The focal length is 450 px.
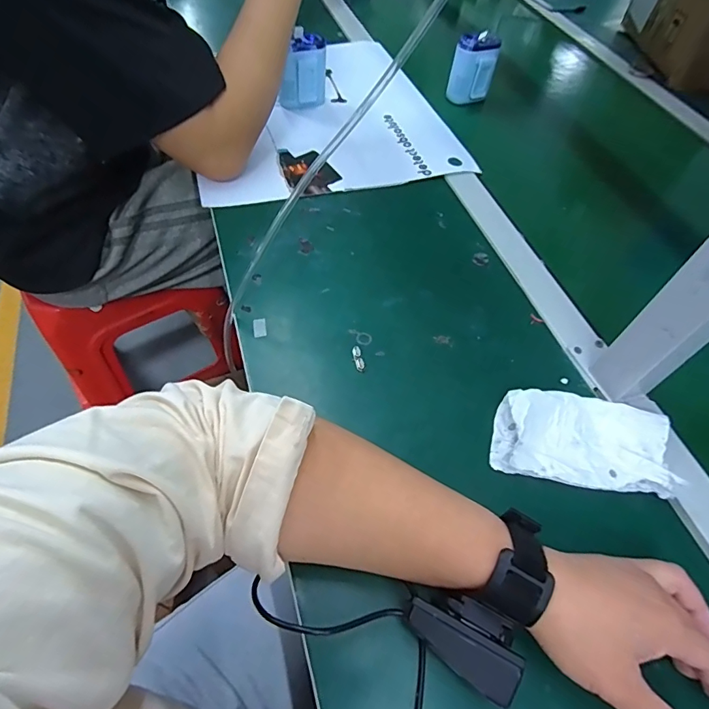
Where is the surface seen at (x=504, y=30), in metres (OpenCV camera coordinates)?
(0.411, -0.885, 1.225)

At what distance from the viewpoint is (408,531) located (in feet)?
0.88

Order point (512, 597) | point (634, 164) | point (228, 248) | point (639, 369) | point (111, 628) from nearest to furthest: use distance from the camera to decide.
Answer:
point (111, 628)
point (512, 597)
point (639, 369)
point (228, 248)
point (634, 164)

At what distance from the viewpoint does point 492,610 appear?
0.27m

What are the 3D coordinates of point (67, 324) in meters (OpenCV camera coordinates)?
(-0.486, -0.051, 0.759)

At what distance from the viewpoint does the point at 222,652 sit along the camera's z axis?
432 mm

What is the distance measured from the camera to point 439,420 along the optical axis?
38.1 cm

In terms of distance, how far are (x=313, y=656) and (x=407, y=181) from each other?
0.51 meters

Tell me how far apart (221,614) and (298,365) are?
274 millimetres

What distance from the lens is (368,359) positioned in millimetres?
410

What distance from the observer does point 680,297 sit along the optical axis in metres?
0.32

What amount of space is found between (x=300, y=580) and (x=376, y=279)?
29.1cm

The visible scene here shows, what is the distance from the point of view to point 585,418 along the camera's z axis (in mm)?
383

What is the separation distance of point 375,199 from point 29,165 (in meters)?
0.40

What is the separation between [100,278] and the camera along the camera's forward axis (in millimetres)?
665

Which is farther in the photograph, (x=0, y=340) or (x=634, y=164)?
(x=0, y=340)

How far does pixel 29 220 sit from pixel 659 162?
101.6cm

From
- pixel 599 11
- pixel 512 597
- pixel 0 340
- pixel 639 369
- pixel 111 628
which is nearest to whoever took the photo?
pixel 111 628

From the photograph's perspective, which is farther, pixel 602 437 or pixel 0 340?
pixel 0 340

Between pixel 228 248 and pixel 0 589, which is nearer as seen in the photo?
pixel 0 589

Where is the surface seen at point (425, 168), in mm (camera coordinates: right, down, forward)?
(93, -243, 584)

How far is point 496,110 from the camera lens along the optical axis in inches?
41.84

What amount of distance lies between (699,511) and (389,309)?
0.30 meters
